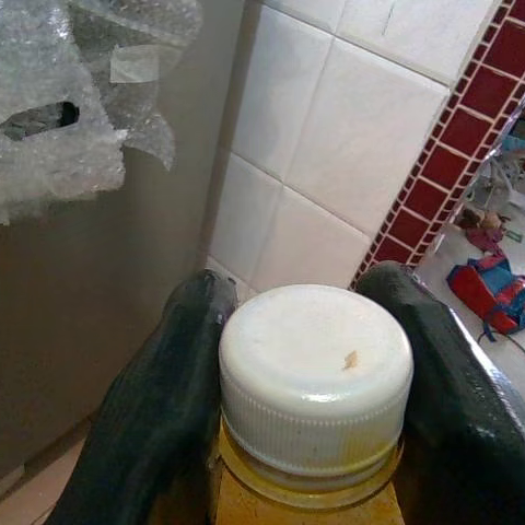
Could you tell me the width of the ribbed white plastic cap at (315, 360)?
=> 1.0 inches
